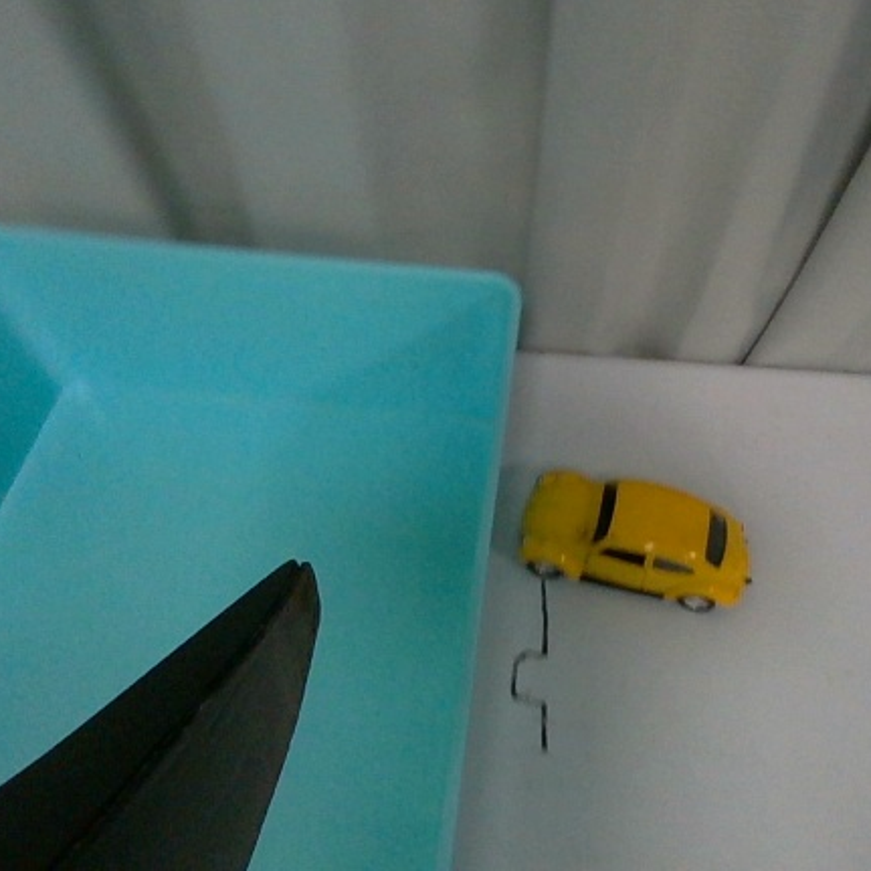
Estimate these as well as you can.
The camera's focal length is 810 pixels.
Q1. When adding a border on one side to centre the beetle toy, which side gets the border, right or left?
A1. right

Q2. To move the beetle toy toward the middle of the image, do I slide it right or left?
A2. left

